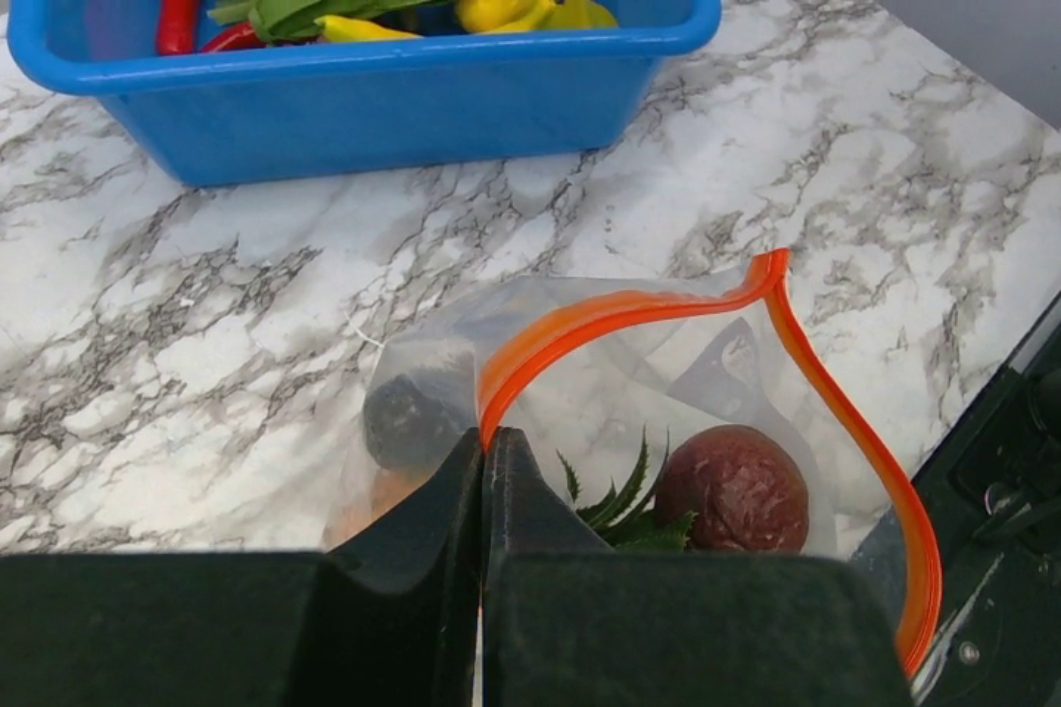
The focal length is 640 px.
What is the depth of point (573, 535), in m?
0.085
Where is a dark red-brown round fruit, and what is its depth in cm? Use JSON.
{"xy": [734, 486], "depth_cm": 22.4}
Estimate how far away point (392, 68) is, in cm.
34.6
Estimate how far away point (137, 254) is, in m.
0.418
